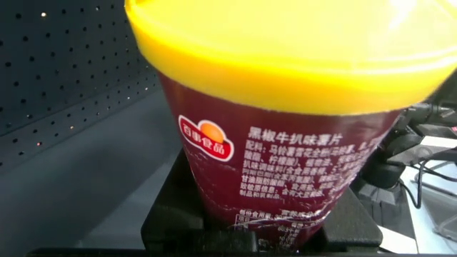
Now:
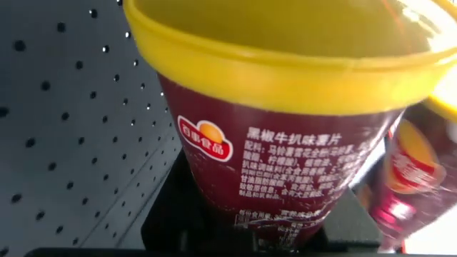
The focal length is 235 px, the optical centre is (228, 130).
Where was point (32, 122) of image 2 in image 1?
[30, 28]
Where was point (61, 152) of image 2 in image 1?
[39, 52]
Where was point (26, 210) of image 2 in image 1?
[10, 73]
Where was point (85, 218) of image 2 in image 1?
[40, 104]
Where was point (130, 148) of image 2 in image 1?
[83, 76]
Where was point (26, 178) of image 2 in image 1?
[17, 55]
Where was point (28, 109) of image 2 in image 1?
[30, 20]
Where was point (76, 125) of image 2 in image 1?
[52, 42]
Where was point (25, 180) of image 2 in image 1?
[16, 56]
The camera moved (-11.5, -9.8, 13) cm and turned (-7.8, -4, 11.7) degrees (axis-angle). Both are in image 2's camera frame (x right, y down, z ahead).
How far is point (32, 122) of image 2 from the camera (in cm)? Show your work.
Match in image 1: (30, 28)
Lens distortion: small
With the camera's turn undone = (30, 28) rotated by (7.8, 4, -11.7) degrees = (27, 37)
Disparity in y = 37 − 122 = -85 px
Pixels from centre = 37 − 130 = -93 px
Depth = (focal length × move down − pixels from centre × move ahead) ÷ disparity = (235 × (-9.8) − (-93) × 13) ÷ (-85) = (-2303 − (-1209)) ÷ (-85) = -1094 ÷ (-85) = 12.9 cm
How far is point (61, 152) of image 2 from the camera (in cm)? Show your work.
Match in image 1: (39, 52)
Lens distortion: small
With the camera's turn undone = (39, 52) rotated by (7.8, 4, -11.7) degrees = (43, 59)
Disparity in y = 59 − 152 = -93 px
Pixels from centre = 59 − 130 = -71 px
Depth = (focal length × move down − pixels from centre × move ahead) ÷ disparity = (235 × (-9.8) − (-71) × 13) ÷ (-93) = (-2303 − (-923)) ÷ (-93) = -1380 ÷ (-93) = 14.8 cm
